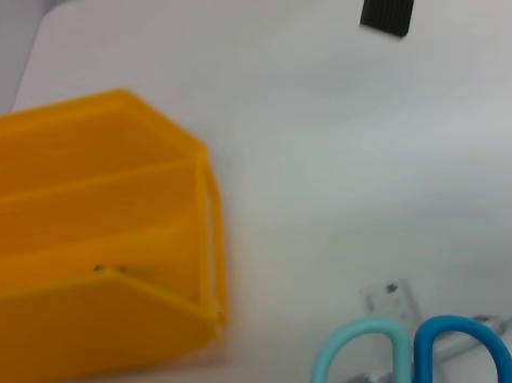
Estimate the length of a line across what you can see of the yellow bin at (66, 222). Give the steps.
Actual span ≈ 16.6 cm
Edges: (34, 110), (80, 376)
Span in pixels = √((80 - 34)² + (376 - 110)²) = 270 px
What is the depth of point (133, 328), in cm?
37.0
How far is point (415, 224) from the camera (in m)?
0.44
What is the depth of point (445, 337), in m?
0.39
